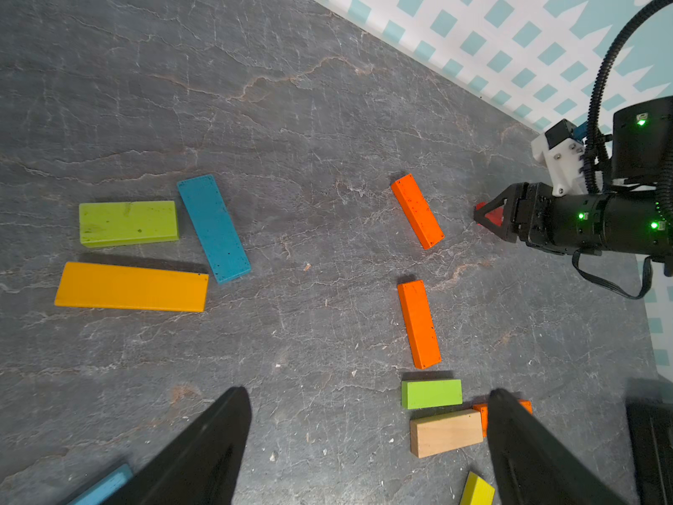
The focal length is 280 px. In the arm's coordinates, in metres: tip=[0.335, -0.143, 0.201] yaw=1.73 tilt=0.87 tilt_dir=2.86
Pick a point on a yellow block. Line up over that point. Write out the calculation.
Yellow block: pixel (94, 286)
Going straight down, the gripper lands at: (272, 362)
Offset right in the image ≈ -0.130 m
Offset up in the image ≈ 0.053 m
Image right, in the arm's axes = (cos(yaw), sin(yaw)) = (cos(1.73), sin(1.73)) = (-0.159, 0.987)
Image up, in the arm's axes = (-sin(yaw), cos(yaw)) = (-0.987, -0.159)
Move = offset right * image right + offset up * image up = -0.130 * (-0.159, 0.987) + 0.053 * (-0.987, -0.159) = (-0.032, -0.137) m
Target = tip + move = (0.335, -0.143) + (-0.032, -0.137) = (0.303, -0.280) m
Distance to move = sqrt((-0.032)^2 + (-0.137)^2) = 0.141 m
Already lined up (within 0.02 m)? 0.141 >= 0.02, so no
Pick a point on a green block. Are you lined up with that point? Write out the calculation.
Green block: pixel (119, 223)
Going straight down, the gripper lands at: (272, 362)
Offset right in the image ≈ -0.125 m
Offset up in the image ≈ 0.099 m
Image right, in the arm's axes = (cos(yaw), sin(yaw)) = (cos(1.73), sin(1.73)) = (-0.159, 0.987)
Image up, in the arm's axes = (-sin(yaw), cos(yaw)) = (-0.987, -0.159)
Move = offset right * image right + offset up * image up = -0.125 * (-0.159, 0.987) + 0.099 * (-0.987, -0.159) = (-0.078, -0.139) m
Target = tip + move = (0.335, -0.143) + (-0.078, -0.139) = (0.257, -0.282) m
Distance to move = sqrt((-0.078)^2 + (-0.139)^2) = 0.159 m
Lined up (within 0.02 m)? 0.159 >= 0.02, so no
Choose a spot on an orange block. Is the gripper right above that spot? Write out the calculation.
Orange block: pixel (405, 188)
Going straight down, the gripper lands at: (272, 362)
Offset right in the image ≈ 0.141 m
Offset up in the image ≈ 0.188 m
Image right, in the arm's axes = (cos(yaw), sin(yaw)) = (cos(1.73), sin(1.73)) = (-0.159, 0.987)
Image up, in the arm's axes = (-sin(yaw), cos(yaw)) = (-0.987, -0.159)
Move = offset right * image right + offset up * image up = 0.141 * (-0.159, 0.987) + 0.188 * (-0.987, -0.159) = (-0.208, 0.109) m
Target = tip + move = (0.335, -0.143) + (-0.208, 0.109) = (0.127, -0.034) m
Distance to move = sqrt((-0.208)^2 + 0.109^2) = 0.235 m
Lined up (within 0.02 m)? 0.235 >= 0.02, so no
